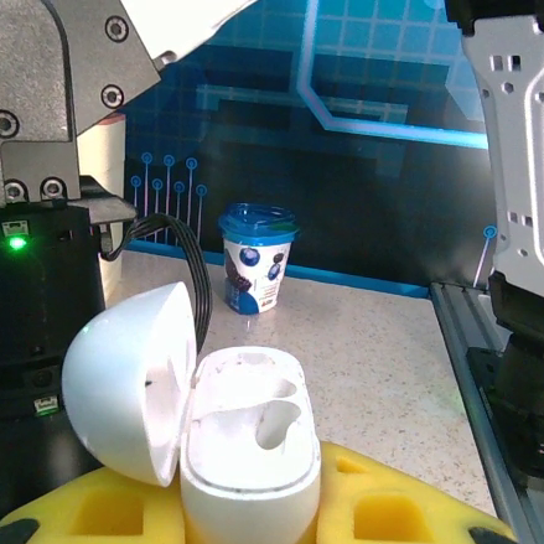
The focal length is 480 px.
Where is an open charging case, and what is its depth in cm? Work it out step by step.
Pixel: (248, 435)
Edge pixels: (93, 320), (316, 511)
Span in the image = √((316 − 93)² + (511 − 320)²) = 294 px
Actual span ≈ 4.1 cm
Distance = focal length × actual span / span in the image = 480 × 4.1 / 294 = 6.7 cm
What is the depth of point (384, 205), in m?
0.691
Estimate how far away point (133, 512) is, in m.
0.069
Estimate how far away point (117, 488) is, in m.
0.069
